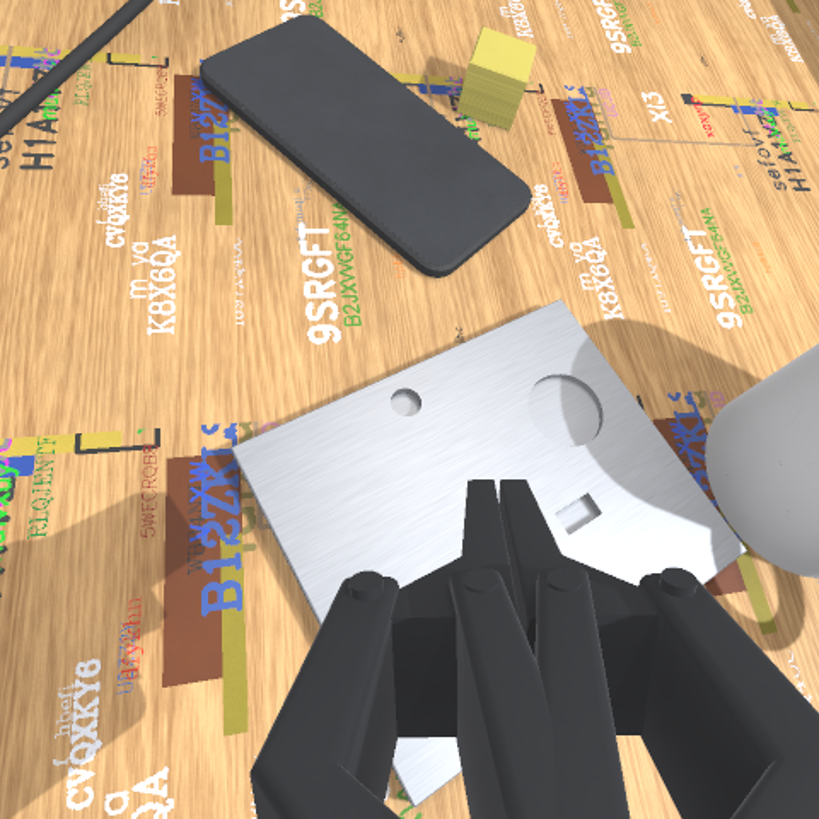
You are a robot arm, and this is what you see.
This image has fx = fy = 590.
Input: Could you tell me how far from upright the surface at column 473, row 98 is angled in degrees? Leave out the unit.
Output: 0
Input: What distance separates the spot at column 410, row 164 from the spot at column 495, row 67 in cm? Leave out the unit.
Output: 7
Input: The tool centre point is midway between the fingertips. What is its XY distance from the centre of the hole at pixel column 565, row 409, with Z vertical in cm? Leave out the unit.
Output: 9
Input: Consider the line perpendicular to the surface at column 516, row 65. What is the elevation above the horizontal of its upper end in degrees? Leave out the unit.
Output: 89
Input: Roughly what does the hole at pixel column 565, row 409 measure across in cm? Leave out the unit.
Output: 3
